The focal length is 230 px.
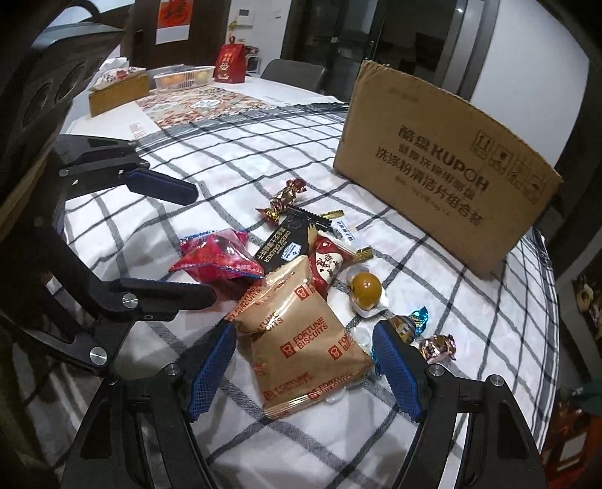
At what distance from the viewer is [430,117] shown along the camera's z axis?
0.163m

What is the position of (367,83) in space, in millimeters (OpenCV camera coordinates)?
(64, -182, 183)

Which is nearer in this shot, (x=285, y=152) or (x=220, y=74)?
(x=285, y=152)

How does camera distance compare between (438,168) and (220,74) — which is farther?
(220,74)

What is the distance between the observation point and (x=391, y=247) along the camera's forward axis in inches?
8.39

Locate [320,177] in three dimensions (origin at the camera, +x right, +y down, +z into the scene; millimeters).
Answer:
(19, -99, 270)

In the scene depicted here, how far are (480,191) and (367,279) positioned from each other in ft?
0.470

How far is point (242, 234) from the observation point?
18.9 cm

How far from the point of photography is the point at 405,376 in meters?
0.075

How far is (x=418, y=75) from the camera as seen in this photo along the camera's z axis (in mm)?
2389

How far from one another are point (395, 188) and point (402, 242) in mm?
64

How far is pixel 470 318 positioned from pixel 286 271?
17.9 cm

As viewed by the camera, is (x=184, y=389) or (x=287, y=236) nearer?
(x=184, y=389)

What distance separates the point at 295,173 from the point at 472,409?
0.274 metres

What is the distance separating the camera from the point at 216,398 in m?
0.109

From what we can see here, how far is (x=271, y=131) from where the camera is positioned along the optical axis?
35.0 cm

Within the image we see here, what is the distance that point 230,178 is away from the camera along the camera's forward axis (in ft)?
0.792
